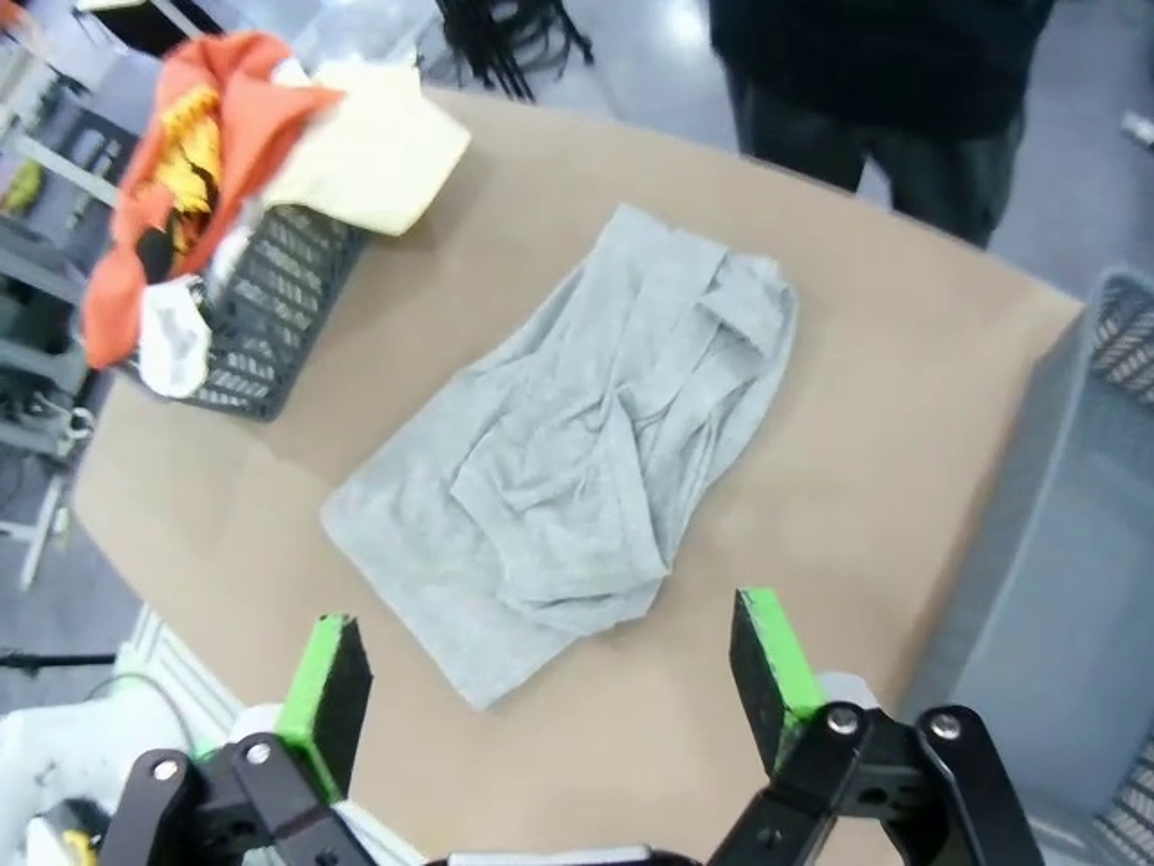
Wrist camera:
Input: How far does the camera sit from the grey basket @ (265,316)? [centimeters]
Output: ~48.2 centimeters
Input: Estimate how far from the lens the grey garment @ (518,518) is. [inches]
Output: ~17.1 inches
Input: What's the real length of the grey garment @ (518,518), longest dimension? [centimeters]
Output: ~35.3 centimeters
